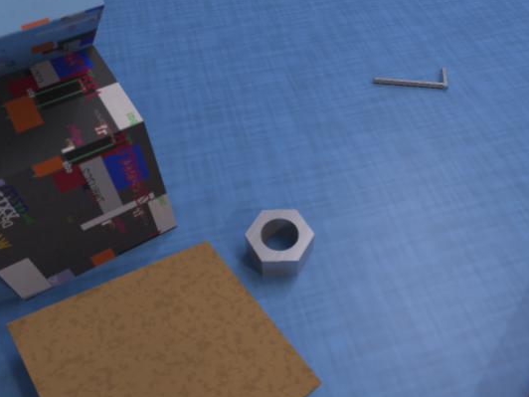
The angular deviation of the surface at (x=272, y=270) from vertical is 0 deg.
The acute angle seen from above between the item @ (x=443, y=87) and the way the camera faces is 80 deg.
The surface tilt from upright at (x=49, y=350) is 73 deg.
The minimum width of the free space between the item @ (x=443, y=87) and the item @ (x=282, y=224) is 139mm.
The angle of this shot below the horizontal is 53 deg.
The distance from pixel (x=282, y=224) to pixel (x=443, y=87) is 171mm.
